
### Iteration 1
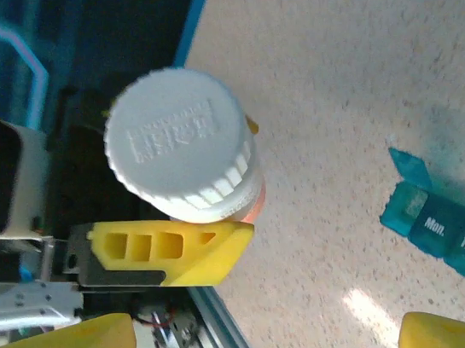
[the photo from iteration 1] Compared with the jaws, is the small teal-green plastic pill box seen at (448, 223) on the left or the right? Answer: right

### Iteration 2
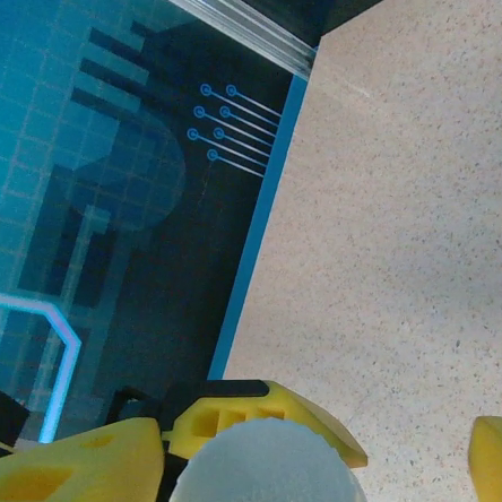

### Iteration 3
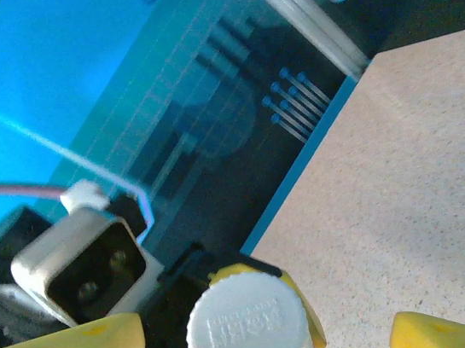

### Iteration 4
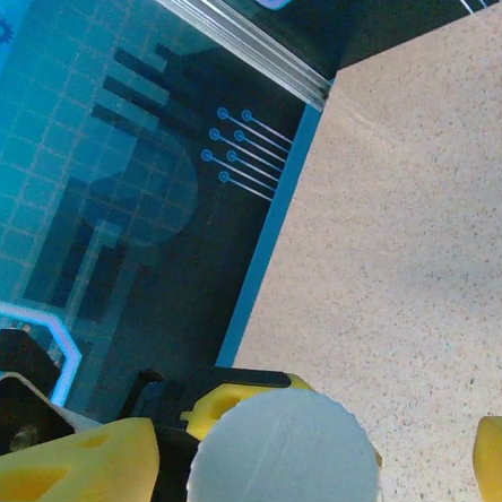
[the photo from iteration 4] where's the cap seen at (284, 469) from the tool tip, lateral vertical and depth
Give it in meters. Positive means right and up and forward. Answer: (-0.006, -0.005, -0.003)
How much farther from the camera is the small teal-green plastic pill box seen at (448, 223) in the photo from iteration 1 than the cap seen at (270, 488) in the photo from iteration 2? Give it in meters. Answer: 0.137
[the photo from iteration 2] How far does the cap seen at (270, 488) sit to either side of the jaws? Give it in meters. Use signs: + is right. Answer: -0.009
